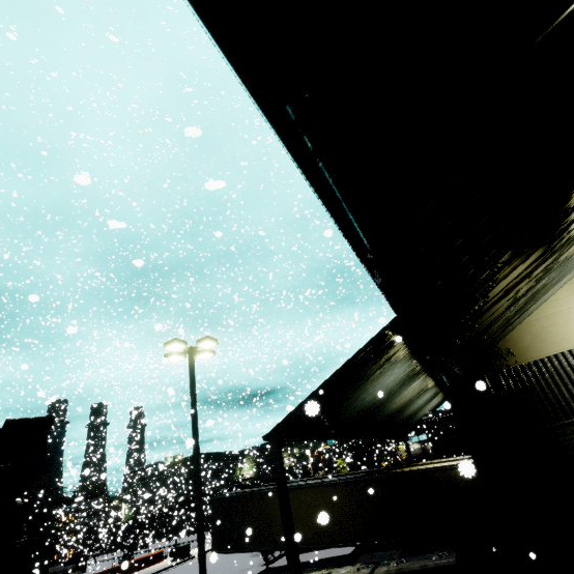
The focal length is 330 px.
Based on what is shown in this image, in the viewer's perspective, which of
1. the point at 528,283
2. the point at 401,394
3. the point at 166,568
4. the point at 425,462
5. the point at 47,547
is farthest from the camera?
the point at 47,547

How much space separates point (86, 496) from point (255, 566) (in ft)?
86.7

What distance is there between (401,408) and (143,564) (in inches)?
1220

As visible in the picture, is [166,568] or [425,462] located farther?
[166,568]

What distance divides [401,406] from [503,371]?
12.2 meters

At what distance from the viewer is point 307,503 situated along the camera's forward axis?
1737 cm

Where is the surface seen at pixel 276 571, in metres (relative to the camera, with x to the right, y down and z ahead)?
(-0.58, 15.75, 18.31)

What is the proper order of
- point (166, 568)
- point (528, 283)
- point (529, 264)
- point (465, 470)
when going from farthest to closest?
point (166, 568), point (528, 283), point (529, 264), point (465, 470)

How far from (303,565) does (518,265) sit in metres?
20.6

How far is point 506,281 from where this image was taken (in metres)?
5.16

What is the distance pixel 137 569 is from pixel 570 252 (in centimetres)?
4328

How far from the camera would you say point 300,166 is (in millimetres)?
1765

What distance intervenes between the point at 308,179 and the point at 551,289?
8.93 m

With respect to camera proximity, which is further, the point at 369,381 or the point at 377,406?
the point at 377,406

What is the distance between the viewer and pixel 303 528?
17.0 metres

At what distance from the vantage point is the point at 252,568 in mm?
22112

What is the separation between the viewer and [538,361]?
8307mm

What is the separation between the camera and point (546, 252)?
5351 millimetres

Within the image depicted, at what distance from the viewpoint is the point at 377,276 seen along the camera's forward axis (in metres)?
2.95

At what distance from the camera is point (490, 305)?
5.62 metres

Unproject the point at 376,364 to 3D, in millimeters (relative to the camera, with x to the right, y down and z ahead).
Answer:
(3267, 2803, 11878)

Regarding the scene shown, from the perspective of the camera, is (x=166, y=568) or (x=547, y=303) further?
(x=166, y=568)

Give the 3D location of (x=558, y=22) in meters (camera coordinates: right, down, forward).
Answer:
(1.67, -1.63, 1.97)
